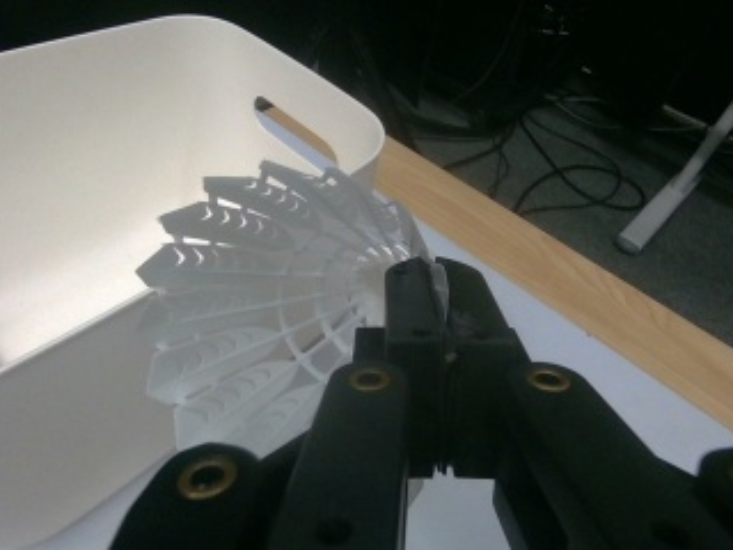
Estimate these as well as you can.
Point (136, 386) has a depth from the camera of 0.2 meters.
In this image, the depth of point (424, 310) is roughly 0.1 meters.
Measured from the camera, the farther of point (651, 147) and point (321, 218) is point (651, 147).
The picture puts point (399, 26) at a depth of 1.4 meters.
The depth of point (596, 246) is 1.3 meters.
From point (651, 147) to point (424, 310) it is 1.9 meters.
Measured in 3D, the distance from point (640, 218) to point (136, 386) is 1.5 meters.
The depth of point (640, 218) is 1.4 meters.
